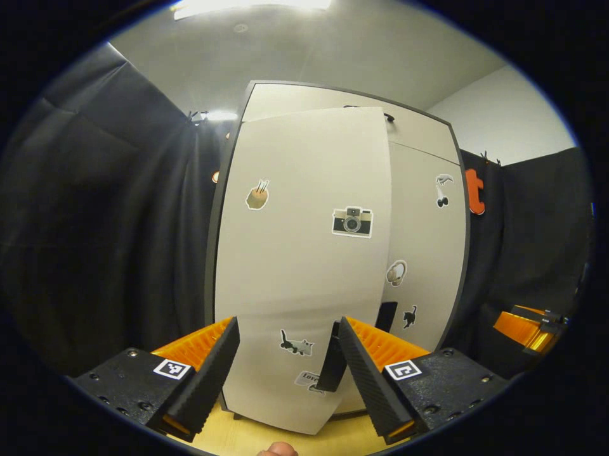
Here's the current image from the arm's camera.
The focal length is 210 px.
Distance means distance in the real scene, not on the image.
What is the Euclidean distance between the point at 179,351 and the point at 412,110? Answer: 0.52 meters
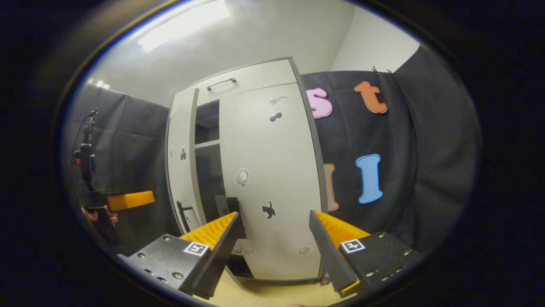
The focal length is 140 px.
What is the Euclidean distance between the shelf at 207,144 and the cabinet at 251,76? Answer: 0.31 meters
